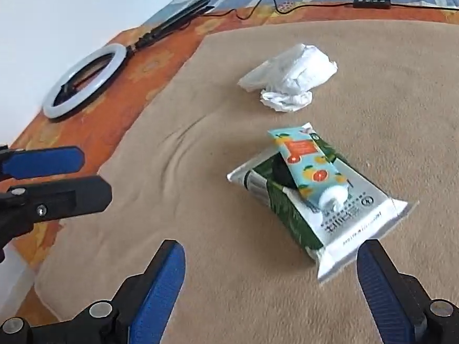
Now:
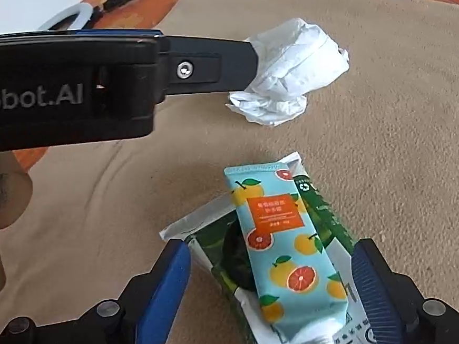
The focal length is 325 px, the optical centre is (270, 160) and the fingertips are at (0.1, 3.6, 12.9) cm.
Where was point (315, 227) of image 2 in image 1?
[325, 153]
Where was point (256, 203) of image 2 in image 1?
[289, 143]
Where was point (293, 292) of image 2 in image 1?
[317, 182]
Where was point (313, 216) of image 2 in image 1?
[323, 149]
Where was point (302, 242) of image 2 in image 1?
[318, 159]
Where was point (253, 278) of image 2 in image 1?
[293, 178]
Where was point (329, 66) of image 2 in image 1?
[325, 70]
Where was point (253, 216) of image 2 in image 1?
[288, 149]
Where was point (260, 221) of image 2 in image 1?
[293, 151]
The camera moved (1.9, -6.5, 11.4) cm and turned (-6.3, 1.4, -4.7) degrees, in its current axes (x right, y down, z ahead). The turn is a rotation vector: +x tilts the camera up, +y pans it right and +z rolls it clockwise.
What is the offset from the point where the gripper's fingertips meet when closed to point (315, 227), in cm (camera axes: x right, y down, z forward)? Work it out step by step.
In image 1: (325, 153)
Lens distortion: small
With the camera's turn undone = (325, 153) rotated by (6.3, -1.4, 4.7) degrees = (319, 121)
Shift in y = 121 − 227 = -106 px
Pixels from centre = 121 − 160 = -39 px
Depth = (focal length × move down − pixels from centre × move ahead) ÷ shift = (325 × (-6.5) − (-39) × 11.4) ÷ (-106) = (-2112.5 − (-444.6)) ÷ (-106) = -1667.9 ÷ (-106) = 15.7 cm
Right of the camera = (x − centre x) × depth ÷ focal length = (315 − 270) × 15.7 ÷ 325 = 2.2 cm
Down from the camera = (y − centre y) × depth ÷ focal length = (227 − 160) × 15.7 ÷ 325 = 3.2 cm
From the fingertips = (right, down, depth) − fingertips = (2.2, 3.2, 15.7) − (0.1, 3.6, 12.9) = (2.1, -0.4, 2.8) cm
Would the fingertips close on that exact spot? no
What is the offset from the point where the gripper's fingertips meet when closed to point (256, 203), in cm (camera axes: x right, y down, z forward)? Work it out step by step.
In image 1: (289, 143)
Lens distortion: small
With the camera's turn undone = (289, 143) rotated by (6.3, -1.4, 4.7) degrees = (284, 108)
Shift in y = 108 − 203 = -95 px
Pixels from centre = 108 − 160 = -52 px
Depth = (focal length × move down − pixels from centre × move ahead) ÷ shift = (325 × (-6.5) − (-52) × 11.4) ÷ (-95) = (-2112.5 − (-592.8)) ÷ (-95) = -1519.7 ÷ (-95) = 16.0 cm
Right of the camera = (x − centre x) × depth ÷ focal length = (256 − 270) × 16.0 ÷ 325 = -0.7 cm
Down from the camera = (y − centre y) × depth ÷ focal length = (203 − 160) × 16.0 ÷ 325 = 2.1 cm
From the fingertips = (right, down, depth) − fingertips = (-0.7, 2.1, 16.0) − (0.1, 3.6, 12.9) = (-0.8, -1.5, 3.1) cm
Would the fingertips close on that exact spot? no
